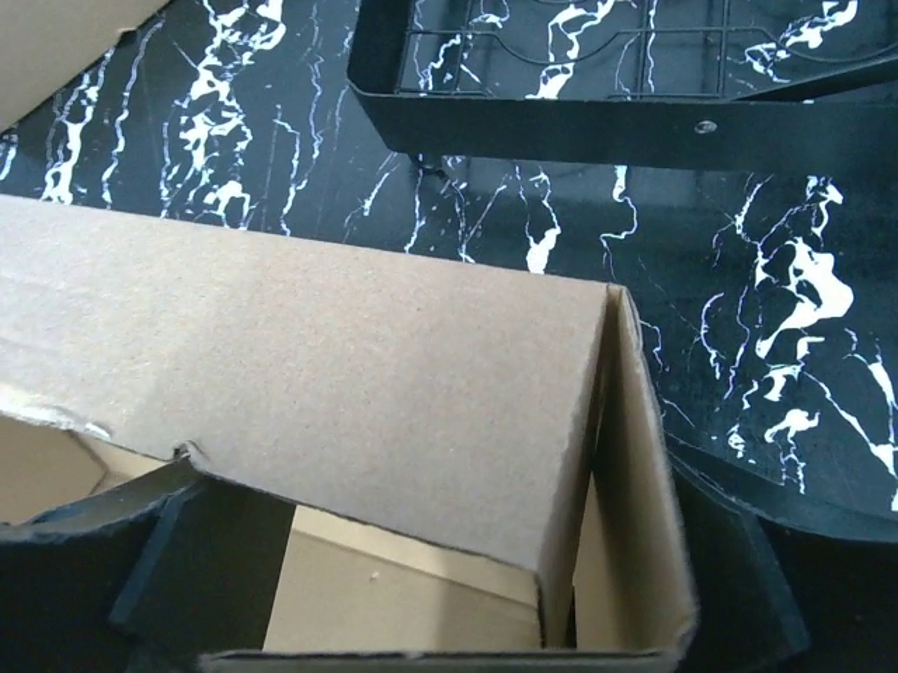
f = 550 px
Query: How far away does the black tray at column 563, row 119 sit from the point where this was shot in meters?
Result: 0.226 meters
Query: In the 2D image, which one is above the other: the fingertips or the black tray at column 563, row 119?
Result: the black tray at column 563, row 119
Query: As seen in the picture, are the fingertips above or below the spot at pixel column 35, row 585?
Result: above
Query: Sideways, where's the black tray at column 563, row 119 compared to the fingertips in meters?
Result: right: 0.047 meters
